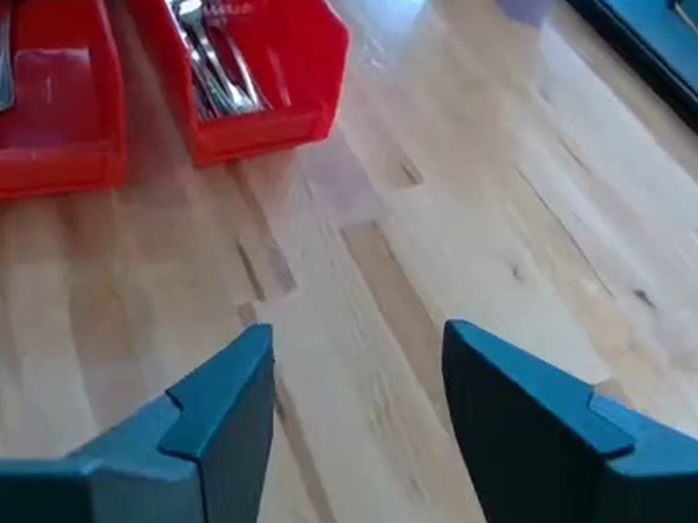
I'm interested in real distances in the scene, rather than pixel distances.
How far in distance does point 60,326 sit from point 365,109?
0.286 meters

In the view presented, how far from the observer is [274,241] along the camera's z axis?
0.361m

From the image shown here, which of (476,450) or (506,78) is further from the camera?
(506,78)

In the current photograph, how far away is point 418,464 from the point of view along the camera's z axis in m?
0.308

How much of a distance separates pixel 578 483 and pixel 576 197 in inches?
17.11

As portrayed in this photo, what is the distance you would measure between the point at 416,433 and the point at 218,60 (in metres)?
0.309

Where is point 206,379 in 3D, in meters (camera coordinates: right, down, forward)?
(-0.020, 0.017, 0.077)

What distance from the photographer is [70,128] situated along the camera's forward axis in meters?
0.362

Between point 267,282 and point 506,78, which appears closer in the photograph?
point 267,282

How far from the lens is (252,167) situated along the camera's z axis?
0.391m

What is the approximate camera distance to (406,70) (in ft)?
1.634

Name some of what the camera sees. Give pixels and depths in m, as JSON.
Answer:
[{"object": "spoon", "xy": [2, 50], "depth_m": 0.361}]

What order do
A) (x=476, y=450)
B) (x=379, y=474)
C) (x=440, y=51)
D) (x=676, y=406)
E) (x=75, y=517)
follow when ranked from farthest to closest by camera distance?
(x=440, y=51)
(x=676, y=406)
(x=379, y=474)
(x=476, y=450)
(x=75, y=517)

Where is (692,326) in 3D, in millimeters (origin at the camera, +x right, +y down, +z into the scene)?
(251, 48, 418)

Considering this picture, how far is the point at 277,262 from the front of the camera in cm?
35.3

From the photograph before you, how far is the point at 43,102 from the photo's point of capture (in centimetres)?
36.7

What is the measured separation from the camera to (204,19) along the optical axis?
0.448 meters

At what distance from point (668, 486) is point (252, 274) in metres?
0.305
